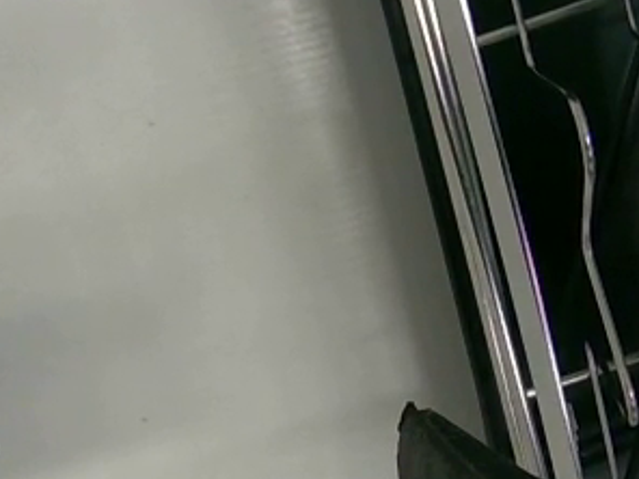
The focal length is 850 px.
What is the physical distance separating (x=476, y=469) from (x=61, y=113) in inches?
8.45

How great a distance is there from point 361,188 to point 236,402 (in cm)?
9.1

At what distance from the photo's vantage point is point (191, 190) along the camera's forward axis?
29.3cm

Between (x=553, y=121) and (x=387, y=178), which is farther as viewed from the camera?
(x=387, y=178)

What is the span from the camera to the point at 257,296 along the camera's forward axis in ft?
1.000

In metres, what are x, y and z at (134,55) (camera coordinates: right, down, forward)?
(-0.062, -0.061, 0.282)

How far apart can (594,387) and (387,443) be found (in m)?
0.082

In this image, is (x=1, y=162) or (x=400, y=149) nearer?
(x=1, y=162)

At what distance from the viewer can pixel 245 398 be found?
311 millimetres

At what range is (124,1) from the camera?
0.913 ft

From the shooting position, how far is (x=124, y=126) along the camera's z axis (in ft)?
0.938

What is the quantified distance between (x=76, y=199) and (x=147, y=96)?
4.3cm

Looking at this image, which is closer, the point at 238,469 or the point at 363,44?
the point at 363,44

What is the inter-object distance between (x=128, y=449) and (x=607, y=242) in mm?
181

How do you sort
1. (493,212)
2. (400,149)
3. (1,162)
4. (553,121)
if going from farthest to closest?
(400,149) → (1,162) → (553,121) → (493,212)

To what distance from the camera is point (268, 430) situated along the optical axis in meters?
0.315

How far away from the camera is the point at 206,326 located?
30.4 cm

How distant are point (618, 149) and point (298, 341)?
0.125 meters

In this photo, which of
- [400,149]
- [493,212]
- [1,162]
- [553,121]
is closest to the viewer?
[493,212]

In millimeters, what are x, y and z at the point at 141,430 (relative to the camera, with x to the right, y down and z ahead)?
(-67, 71, 307)

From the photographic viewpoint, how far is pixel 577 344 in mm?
282

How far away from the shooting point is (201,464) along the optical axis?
31.4 centimetres

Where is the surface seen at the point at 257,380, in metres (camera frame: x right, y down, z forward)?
(-0.023, 0.053, 0.311)
